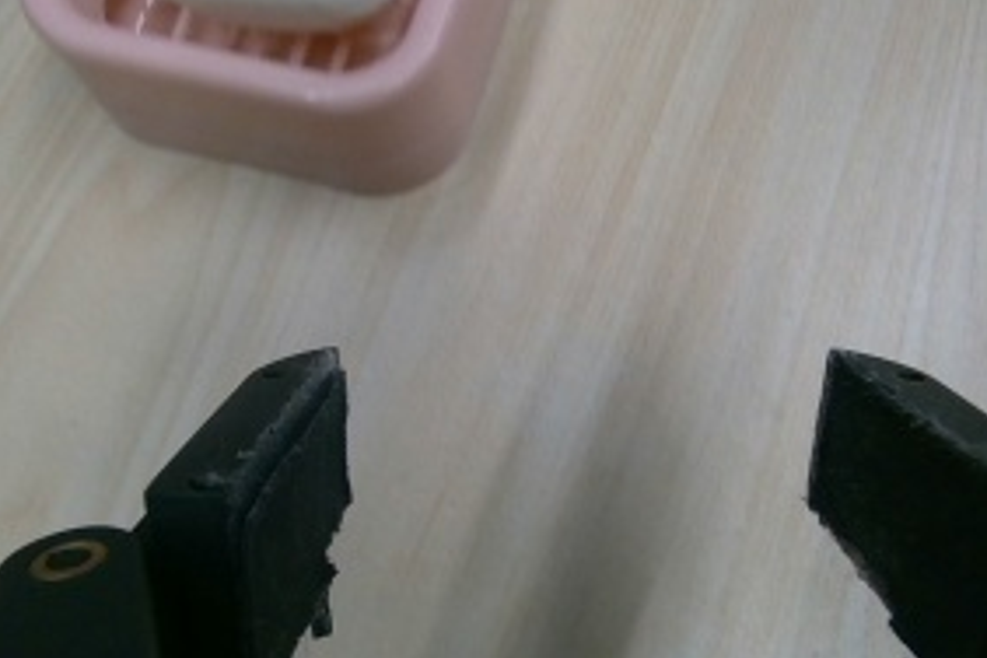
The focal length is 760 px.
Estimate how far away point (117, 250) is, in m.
0.163
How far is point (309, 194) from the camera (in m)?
0.165
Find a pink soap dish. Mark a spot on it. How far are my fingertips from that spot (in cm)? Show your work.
Where the fingertips would meet: at (579, 404), depth ≈ 11.4 cm
Pink soap dish: at (341, 110), depth ≈ 13.6 cm
Ahead = object depth − fingertip depth = 13.6 − 11.4 = 2.2 cm
Right of the fingertips ≈ -4.1 cm
Down from the fingertips ≈ -5.1 cm
Straight-line distance = √(ahead² + right² + down²) = √(2.2² + (-4.1)² + (-5.1)²) = 6.9 cm
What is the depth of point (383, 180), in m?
0.158
